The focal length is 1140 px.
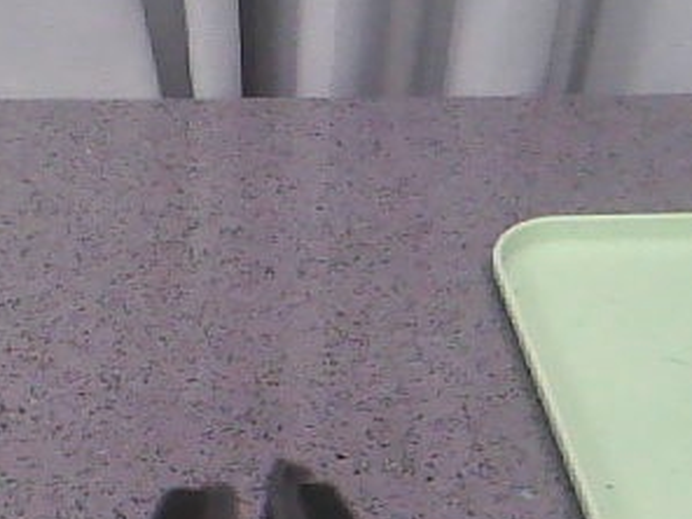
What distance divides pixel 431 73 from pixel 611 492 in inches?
12.61

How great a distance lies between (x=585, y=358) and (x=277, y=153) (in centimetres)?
19.8

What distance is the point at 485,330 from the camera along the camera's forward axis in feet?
1.513

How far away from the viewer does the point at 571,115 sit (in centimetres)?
61.5

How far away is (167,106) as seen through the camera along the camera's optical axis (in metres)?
0.602

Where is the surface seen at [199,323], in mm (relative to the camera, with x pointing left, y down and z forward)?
(58, 26, 454)

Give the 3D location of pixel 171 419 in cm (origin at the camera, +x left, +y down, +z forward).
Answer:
(6.3, 5.8, 40.8)

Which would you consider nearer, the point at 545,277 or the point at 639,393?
the point at 639,393

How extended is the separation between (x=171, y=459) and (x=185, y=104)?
0.864 feet

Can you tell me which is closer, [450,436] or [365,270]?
[450,436]

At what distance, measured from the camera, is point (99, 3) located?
57.7 cm

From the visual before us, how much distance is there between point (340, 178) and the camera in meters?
0.552

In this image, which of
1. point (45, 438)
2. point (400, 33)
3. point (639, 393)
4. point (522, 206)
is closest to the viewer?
point (45, 438)

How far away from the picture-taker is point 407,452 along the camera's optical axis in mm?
403

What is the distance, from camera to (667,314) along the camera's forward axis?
471 mm

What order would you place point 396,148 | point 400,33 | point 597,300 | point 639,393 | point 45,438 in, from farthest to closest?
1. point 400,33
2. point 396,148
3. point 597,300
4. point 639,393
5. point 45,438

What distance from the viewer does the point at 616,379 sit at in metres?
0.437

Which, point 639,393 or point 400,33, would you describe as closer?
point 639,393

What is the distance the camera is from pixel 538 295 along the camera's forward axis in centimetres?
47.8

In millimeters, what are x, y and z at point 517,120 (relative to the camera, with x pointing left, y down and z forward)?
(-89, -72, 610)

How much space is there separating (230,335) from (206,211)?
0.300 feet

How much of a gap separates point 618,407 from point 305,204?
0.177 meters
